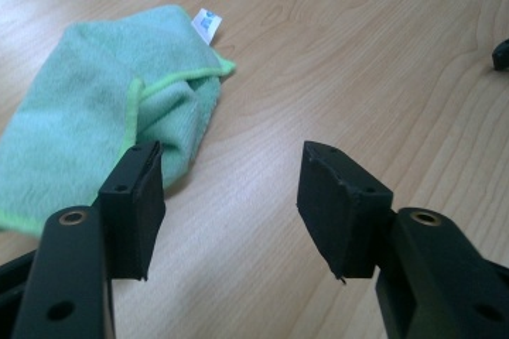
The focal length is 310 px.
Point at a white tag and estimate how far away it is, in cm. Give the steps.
Pixel: (208, 21)
Edge pixels: (192, 19), (215, 31)
Size in pixels = √((215 - 192)² + (31 - 19)²) = 26 px
True size ≈ 2.1 cm
Distance from the camera = focal length × true size / size in pixels = 310 × 2.1 / 26 = 25.0 cm
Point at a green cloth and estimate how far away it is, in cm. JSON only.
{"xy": [82, 119], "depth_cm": 16.5}
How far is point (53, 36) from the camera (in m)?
0.265
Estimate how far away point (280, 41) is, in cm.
26.3
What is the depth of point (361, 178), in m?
0.083
